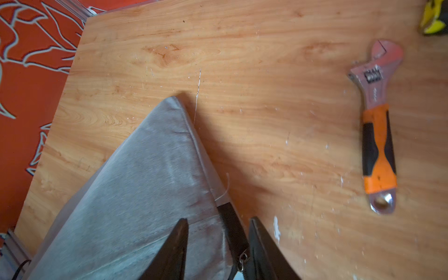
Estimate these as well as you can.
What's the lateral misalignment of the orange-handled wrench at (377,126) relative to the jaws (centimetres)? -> 18.7 centimetres to the right
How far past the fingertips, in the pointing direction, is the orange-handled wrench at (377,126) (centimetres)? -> Approx. 11.2 centimetres
